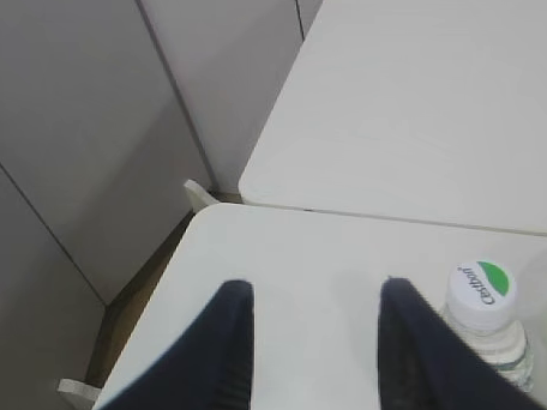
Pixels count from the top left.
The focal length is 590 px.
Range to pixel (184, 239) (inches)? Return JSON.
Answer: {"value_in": 22.7}
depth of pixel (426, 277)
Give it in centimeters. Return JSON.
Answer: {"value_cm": 49.2}
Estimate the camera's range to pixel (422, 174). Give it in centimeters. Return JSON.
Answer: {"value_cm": 57.0}
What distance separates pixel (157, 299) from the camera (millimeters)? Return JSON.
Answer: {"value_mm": 534}
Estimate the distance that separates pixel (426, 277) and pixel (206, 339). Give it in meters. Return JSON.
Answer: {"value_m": 0.423}
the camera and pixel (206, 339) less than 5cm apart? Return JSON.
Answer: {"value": false}
